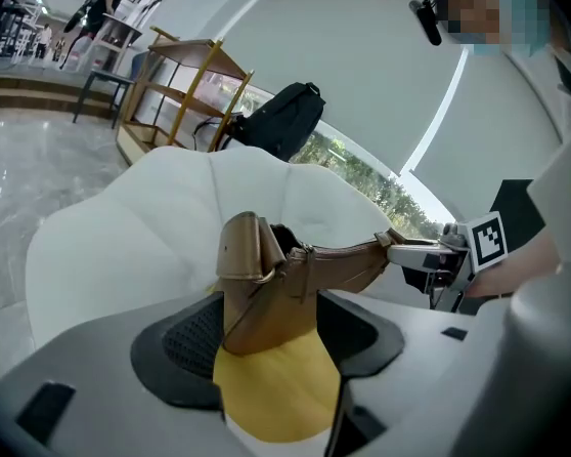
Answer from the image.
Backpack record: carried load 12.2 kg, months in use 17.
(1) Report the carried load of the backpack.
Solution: 12.2 kg
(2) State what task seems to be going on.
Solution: Handling a brown bag with two grippers
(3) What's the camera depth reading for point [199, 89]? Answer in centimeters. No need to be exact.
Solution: ~74 centimetres.
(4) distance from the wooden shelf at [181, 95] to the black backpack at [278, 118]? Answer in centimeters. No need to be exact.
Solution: ~47 centimetres.
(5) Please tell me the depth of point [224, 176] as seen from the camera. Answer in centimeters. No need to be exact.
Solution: ~34 centimetres.
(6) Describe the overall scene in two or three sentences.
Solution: A gripper is holding a brown leather-like bag in front of a rounded white seat or cushion, while another gripper on the right holds the bag's other end. Behind it are a wooden shelf unit, a dark backpack and large windows with pale blinds and greenery outside. A shiny grey floor stretches away on the left, with chairs and people in the distance.
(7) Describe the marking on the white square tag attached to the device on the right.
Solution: It has a blocky black-and-white pattern, like a fiducial marker.
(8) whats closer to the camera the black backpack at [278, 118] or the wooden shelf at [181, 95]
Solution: The wooden shelf.
